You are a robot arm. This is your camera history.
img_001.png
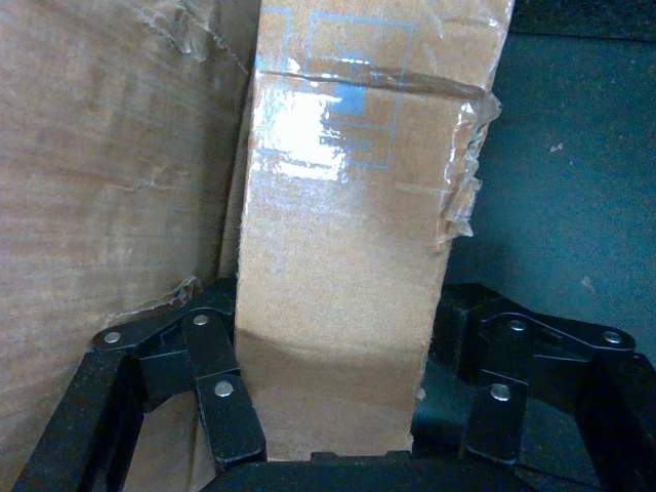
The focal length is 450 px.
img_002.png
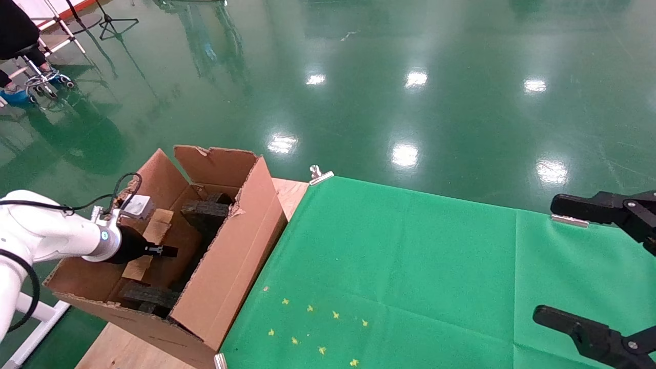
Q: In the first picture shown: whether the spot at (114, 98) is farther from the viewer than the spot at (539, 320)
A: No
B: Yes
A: A
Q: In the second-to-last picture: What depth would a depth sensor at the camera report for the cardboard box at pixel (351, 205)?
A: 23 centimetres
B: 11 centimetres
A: B
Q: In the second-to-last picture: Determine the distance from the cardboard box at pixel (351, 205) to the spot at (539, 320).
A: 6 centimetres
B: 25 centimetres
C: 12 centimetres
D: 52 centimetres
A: A
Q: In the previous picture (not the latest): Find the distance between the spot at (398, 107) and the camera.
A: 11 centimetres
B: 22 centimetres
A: A
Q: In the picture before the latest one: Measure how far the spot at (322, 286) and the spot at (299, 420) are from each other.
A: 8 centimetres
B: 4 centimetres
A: B
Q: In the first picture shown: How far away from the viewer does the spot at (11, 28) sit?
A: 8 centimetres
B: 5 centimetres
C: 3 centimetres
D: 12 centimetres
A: A
